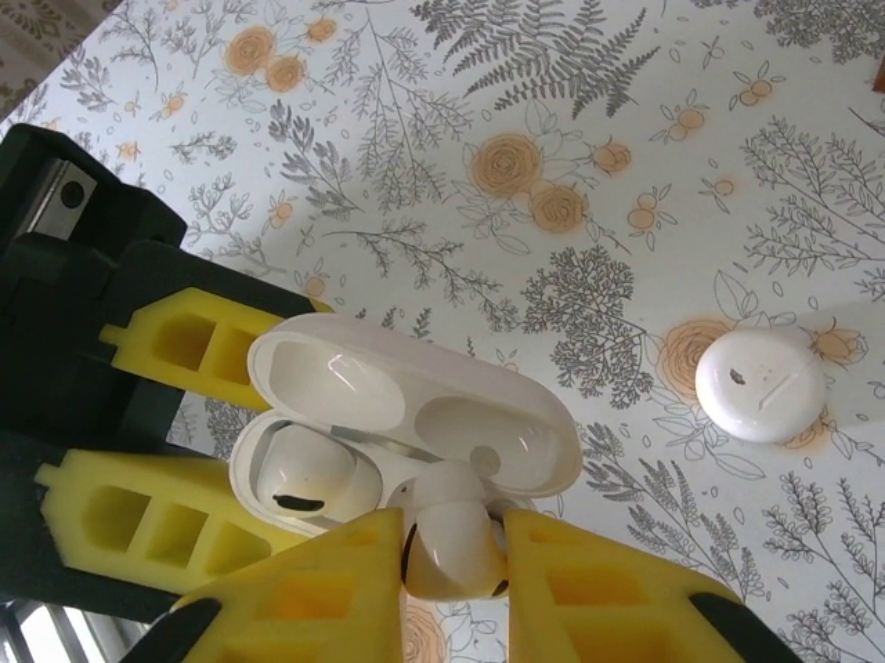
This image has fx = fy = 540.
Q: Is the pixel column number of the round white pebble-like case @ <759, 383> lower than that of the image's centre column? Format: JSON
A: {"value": "no"}
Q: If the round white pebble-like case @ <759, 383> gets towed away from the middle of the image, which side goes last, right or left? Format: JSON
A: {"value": "left"}
